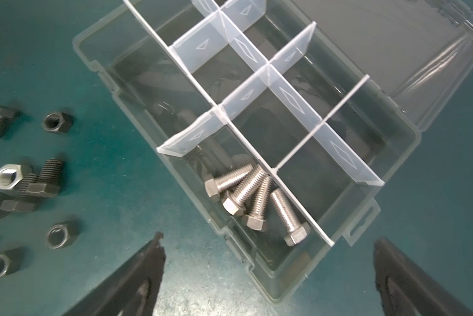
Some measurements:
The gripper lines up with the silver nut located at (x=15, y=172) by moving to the left.
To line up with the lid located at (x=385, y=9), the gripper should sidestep right.
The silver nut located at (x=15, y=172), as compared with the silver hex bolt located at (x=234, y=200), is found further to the left in the image.
